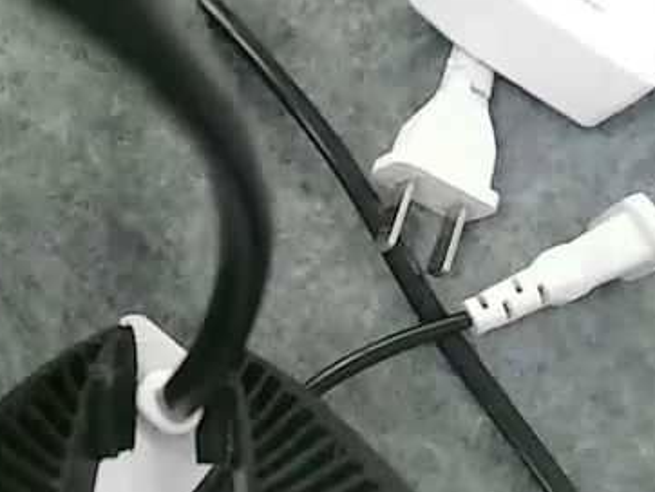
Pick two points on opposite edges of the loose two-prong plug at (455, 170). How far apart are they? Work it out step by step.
Actual size ≈ 2.3 cm
Opposite edges: (400, 132), (498, 200)
Apparent size = sqrt((498 - 400)^2 + (200 - 132)^2) = 119 px
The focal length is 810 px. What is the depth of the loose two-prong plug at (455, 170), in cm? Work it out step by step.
Distance from the camera = focal length * actual size / apparent size = 810 * 2.3 / 119 = 15.7 cm
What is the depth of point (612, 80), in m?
0.156
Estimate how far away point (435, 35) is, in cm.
18.1
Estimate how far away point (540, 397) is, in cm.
16.6
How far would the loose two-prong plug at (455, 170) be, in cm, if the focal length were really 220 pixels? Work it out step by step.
Distance from the camera = focal length * actual size / apparent size = 220 * 2.3 / 119 = 4.3 cm
